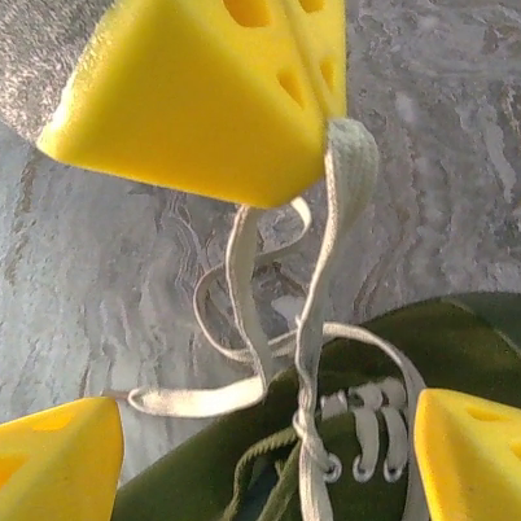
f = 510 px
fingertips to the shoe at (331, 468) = 3.2 in
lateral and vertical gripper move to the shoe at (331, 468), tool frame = right 0.8 in / down 2.6 in
